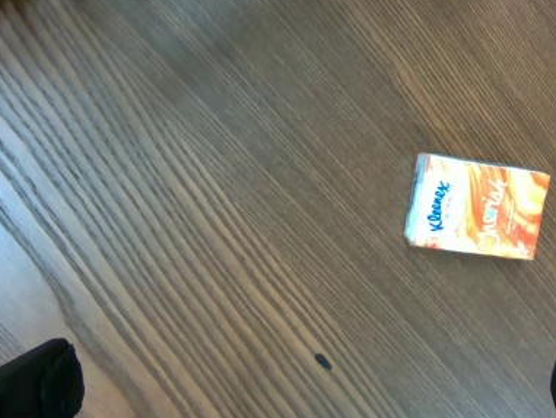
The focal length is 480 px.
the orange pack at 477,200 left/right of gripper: right
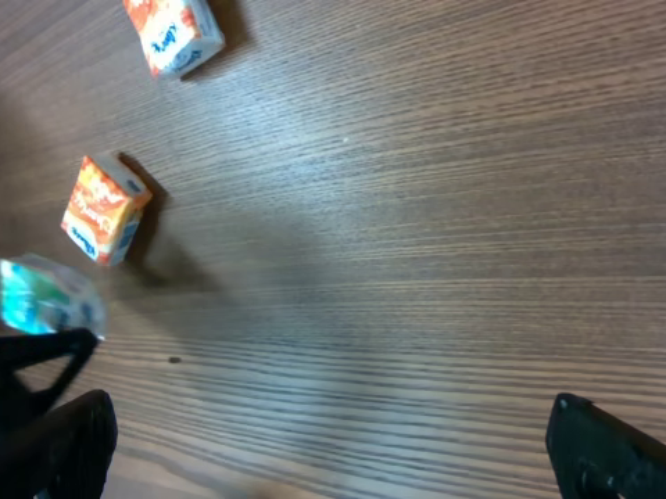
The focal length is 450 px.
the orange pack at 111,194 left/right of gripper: left
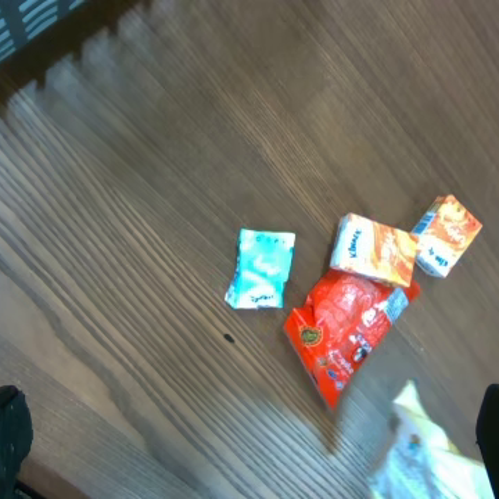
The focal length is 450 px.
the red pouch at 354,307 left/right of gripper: right
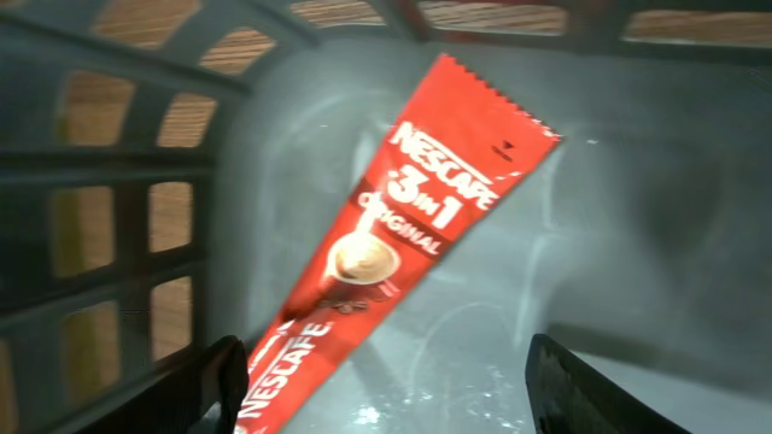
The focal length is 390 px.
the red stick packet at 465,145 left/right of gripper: right
